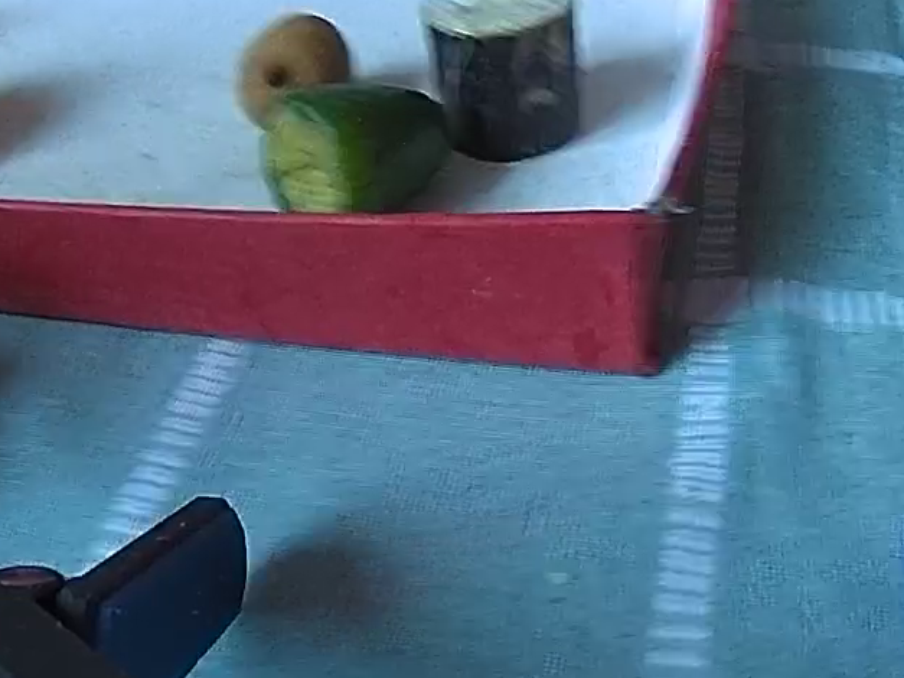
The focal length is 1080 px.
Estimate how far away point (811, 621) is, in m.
0.147
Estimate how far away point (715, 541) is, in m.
0.160
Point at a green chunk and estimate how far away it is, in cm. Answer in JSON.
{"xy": [338, 146], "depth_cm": 20.8}
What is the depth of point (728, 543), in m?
0.159
